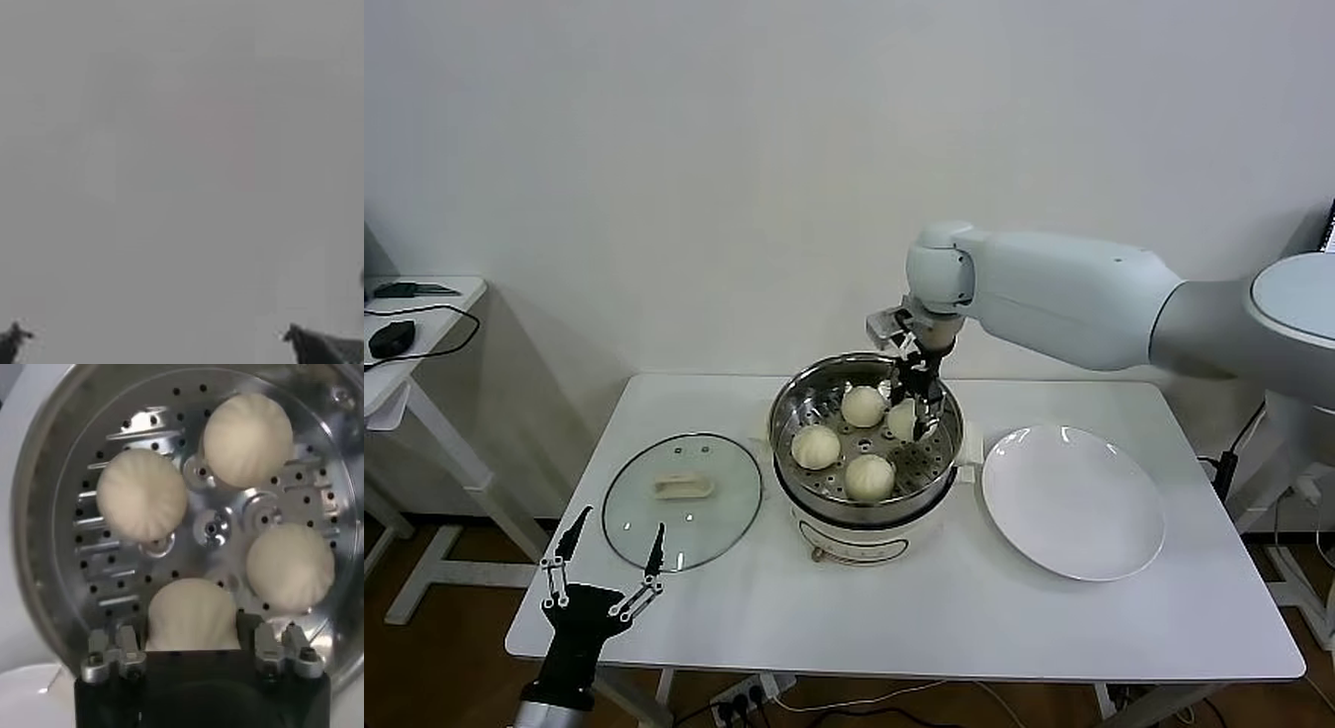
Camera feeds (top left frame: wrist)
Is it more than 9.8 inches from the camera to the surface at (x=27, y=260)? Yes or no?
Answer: Yes.
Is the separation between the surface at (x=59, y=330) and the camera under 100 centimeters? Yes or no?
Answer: Yes.
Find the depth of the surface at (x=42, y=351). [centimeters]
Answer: Around 61.7 centimeters.
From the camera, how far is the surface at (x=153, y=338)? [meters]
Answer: Around 0.624 meters.
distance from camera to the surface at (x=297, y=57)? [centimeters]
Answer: Around 62.0 centimeters.
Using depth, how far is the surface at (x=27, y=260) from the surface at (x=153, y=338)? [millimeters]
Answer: Around 129 millimeters.
